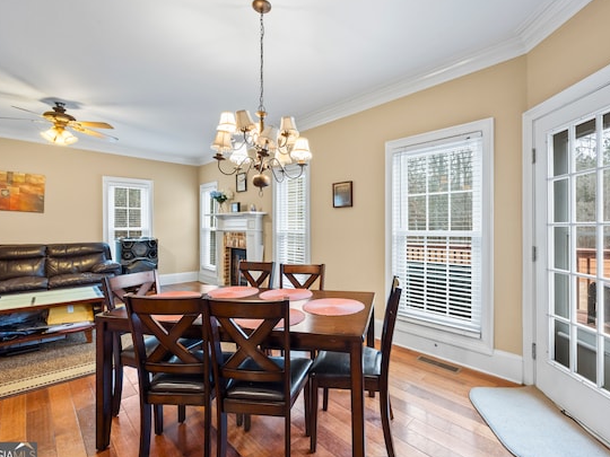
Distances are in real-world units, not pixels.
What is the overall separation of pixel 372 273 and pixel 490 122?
181cm

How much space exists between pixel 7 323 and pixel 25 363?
1.93ft

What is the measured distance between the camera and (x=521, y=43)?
2.19 metres

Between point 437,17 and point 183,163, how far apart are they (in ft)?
19.0

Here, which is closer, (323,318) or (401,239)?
(323,318)

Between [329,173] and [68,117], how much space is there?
3014 mm

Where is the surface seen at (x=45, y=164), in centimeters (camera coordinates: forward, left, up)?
(527, 415, 104)

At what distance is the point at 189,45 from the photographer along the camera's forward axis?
2506 mm

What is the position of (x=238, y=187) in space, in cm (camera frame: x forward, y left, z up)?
(564, 117, 74)

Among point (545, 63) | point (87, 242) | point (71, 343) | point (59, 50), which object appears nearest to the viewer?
point (545, 63)

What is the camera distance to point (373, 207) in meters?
3.27

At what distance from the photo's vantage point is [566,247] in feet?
6.31

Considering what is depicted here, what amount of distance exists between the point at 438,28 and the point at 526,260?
183 centimetres

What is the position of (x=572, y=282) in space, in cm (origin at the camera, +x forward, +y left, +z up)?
(188, -174, -35)

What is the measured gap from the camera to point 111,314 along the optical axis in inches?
72.4

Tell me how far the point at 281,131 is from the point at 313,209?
1979 millimetres

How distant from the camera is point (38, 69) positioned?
2958 mm

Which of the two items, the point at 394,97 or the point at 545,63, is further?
the point at 394,97

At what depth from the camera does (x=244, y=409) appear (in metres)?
1.50

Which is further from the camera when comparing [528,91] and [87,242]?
[87,242]

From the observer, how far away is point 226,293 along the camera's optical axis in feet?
7.43

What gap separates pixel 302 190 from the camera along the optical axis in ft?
13.8

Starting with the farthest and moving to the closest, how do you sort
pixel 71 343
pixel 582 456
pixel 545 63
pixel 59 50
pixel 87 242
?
pixel 87 242
pixel 71 343
pixel 59 50
pixel 545 63
pixel 582 456
